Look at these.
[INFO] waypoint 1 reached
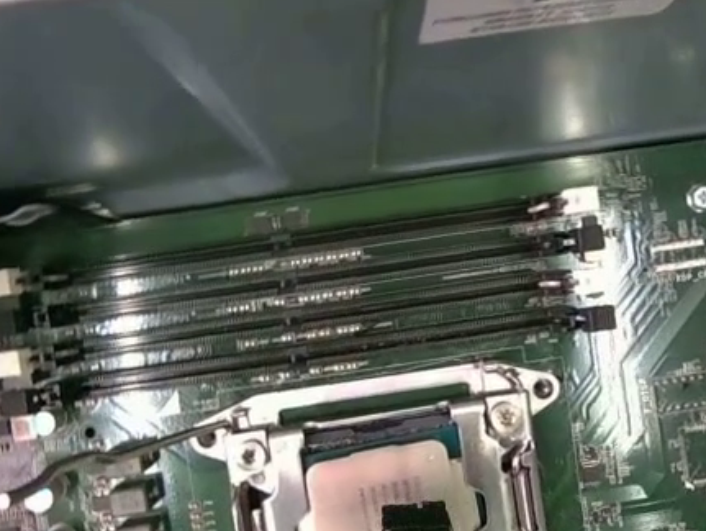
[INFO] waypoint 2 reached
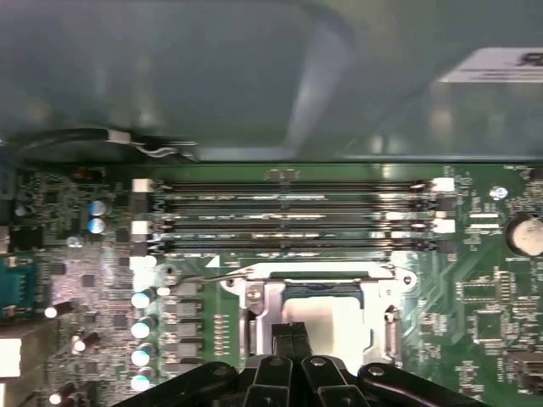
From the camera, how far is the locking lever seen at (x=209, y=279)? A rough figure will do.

18 centimeters from the camera.

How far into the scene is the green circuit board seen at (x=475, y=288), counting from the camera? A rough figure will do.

It's roughly 18 centimeters from the lens.

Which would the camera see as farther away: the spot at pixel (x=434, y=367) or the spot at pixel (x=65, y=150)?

The spot at pixel (x=434, y=367) is the more distant one.

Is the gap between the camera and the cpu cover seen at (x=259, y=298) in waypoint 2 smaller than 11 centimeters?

no

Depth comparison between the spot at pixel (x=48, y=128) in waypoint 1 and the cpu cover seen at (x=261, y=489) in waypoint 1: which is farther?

It would be the cpu cover seen at (x=261, y=489) in waypoint 1.

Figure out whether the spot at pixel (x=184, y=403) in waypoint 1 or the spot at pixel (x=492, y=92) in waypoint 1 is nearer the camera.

The spot at pixel (x=492, y=92) in waypoint 1 sits closer.

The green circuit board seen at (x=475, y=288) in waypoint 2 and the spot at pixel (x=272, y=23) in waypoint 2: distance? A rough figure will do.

Best guess: 18 centimeters.

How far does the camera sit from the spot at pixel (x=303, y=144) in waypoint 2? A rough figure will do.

Somewhere near 15 centimeters.

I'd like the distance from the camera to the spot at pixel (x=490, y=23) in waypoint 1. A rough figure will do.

Maybe 8 centimeters.

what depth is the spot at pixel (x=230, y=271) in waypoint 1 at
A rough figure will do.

Somewhere near 18 centimeters.

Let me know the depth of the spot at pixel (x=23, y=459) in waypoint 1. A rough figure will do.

That's 18 centimeters.

